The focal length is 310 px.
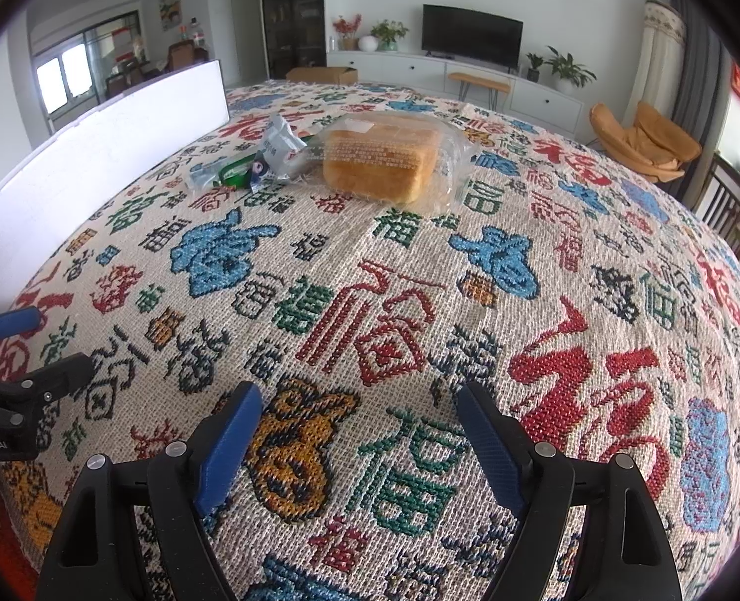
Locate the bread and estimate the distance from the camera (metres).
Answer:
(384, 159), 0.173 metres

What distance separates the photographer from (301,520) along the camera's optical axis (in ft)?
0.28

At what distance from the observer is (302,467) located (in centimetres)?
9.8

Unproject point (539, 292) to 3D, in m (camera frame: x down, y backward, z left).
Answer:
(-0.005, -0.157, -0.098)

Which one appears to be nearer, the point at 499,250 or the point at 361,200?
the point at 499,250

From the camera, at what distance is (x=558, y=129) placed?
1888 mm

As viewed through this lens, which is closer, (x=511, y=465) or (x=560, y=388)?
(x=511, y=465)

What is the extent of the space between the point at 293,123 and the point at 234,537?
1.288 feet

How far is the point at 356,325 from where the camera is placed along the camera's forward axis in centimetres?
14.0

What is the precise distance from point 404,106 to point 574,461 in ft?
1.49

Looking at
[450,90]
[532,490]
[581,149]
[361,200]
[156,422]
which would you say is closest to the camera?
[532,490]

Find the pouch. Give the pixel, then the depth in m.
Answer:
(281,144), 0.184 m

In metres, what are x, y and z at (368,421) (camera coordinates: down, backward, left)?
(0.046, -0.110, 0.000)

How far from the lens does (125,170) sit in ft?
0.77

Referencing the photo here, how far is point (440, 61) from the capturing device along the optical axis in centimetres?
196.1

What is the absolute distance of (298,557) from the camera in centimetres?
7.6

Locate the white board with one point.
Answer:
(93,167)

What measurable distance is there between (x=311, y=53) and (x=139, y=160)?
3.19m

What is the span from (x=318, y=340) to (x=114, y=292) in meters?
0.15

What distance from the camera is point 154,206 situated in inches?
8.29
